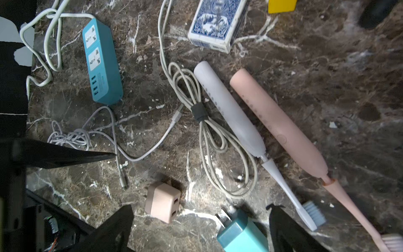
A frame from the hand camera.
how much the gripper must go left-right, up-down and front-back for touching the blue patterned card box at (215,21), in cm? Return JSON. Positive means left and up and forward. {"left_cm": -2.0, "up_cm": 12.4, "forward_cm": 16.7}
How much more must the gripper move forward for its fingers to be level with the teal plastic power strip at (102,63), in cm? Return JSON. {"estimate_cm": 22.7}
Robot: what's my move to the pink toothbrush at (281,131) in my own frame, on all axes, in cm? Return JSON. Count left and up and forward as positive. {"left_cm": -8.7, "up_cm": 1.9, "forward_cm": 7.3}
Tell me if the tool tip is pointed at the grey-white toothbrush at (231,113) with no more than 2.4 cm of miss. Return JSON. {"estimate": false}
